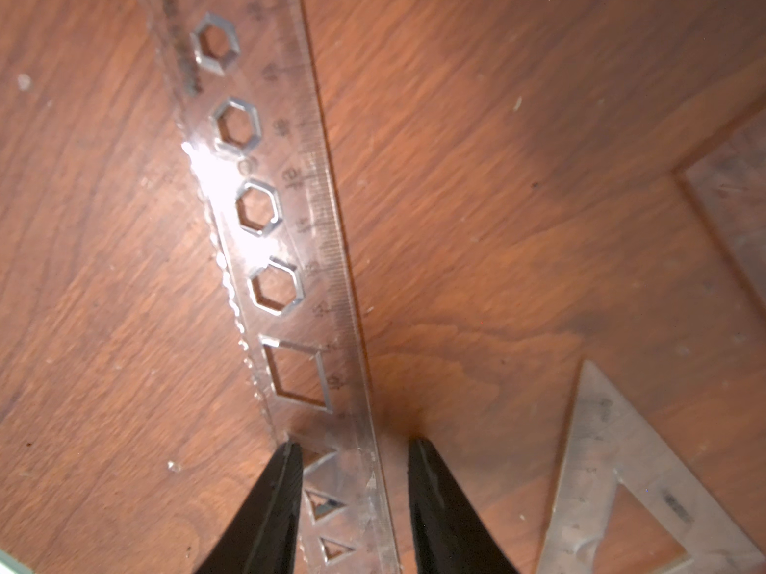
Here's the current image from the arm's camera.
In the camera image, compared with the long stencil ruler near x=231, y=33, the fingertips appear lower.
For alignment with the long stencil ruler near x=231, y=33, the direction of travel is left.
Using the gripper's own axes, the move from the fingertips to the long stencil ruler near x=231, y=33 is 2.7 cm to the left, 9.9 cm up and 1.7 cm forward.
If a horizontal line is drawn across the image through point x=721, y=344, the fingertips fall below it.
